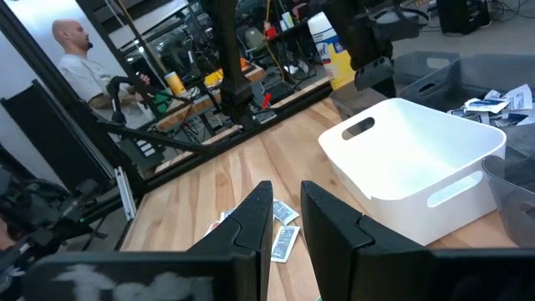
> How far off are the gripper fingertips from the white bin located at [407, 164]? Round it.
34 cm.
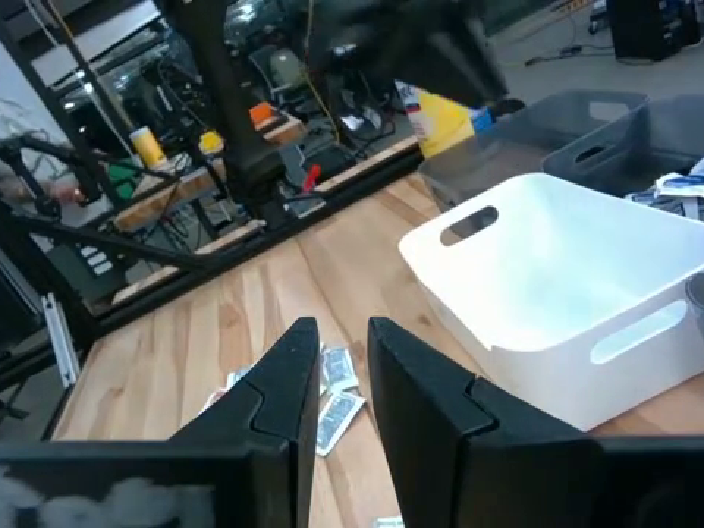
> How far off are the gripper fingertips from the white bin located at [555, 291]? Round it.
34 cm.
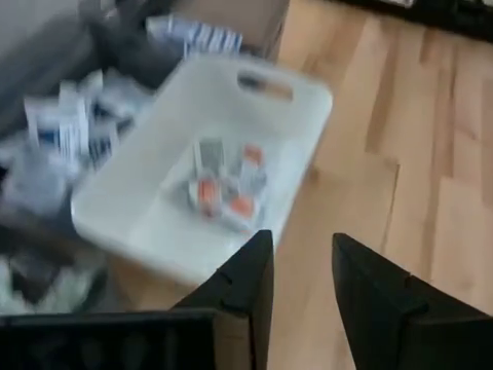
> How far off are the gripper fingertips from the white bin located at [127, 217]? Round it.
21 cm.
